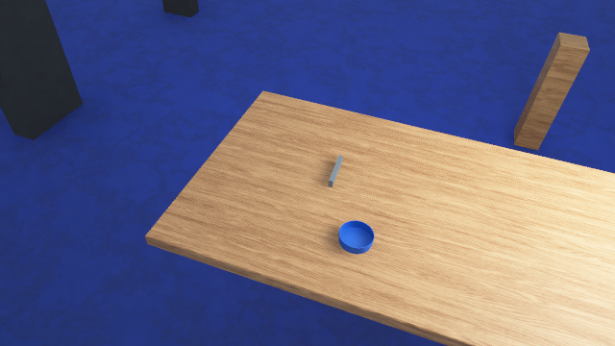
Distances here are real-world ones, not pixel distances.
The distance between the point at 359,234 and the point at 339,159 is 0.228m.
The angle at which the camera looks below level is 43°.
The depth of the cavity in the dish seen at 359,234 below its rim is 0.019m.
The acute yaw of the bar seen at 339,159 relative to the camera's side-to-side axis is 72°.
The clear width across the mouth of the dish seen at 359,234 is 0.072m.
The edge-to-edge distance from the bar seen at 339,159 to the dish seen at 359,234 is 0.127m.
